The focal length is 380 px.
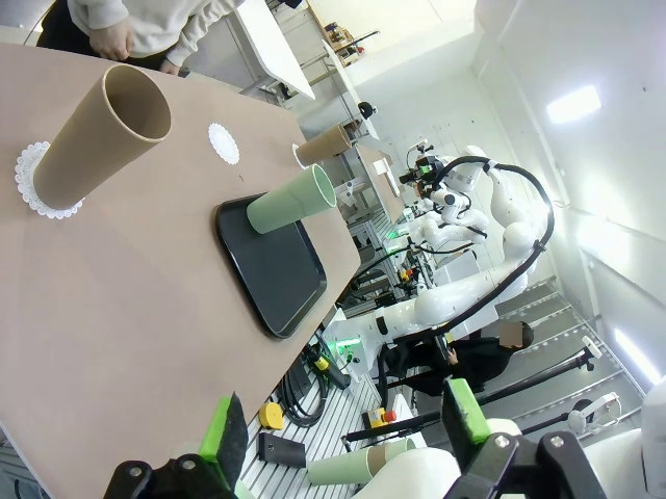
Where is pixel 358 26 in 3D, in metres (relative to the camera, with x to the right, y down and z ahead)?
(0.352, -2.931, 4.247)

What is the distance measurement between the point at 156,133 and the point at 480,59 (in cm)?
513.9

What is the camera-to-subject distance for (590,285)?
3768 millimetres

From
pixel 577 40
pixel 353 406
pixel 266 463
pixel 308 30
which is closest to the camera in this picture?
pixel 266 463

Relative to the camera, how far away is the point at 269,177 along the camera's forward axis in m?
0.87

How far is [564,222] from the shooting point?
4015 millimetres

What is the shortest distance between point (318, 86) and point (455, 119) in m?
2.17

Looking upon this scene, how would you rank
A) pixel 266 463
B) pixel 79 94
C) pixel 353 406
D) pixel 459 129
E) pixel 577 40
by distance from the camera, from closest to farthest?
pixel 79 94 < pixel 266 463 < pixel 353 406 < pixel 577 40 < pixel 459 129

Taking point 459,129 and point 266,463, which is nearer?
point 266,463

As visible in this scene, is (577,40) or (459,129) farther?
(459,129)

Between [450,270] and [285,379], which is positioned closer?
[285,379]

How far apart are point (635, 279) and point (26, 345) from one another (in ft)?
13.15

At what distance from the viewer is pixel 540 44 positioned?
2.75 metres

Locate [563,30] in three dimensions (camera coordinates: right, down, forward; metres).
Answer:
(1.920, -1.842, 2.291)

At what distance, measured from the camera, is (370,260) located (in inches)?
110.09

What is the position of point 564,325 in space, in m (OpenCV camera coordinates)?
(3.018, 0.939, 4.164)

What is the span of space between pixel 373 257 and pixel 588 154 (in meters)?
2.33

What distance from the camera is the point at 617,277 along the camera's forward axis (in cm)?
312.4

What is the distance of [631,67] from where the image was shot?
1.72 m

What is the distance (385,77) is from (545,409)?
12.850 feet

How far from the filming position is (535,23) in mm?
2628

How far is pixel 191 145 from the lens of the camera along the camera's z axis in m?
0.62

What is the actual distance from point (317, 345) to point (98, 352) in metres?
0.73
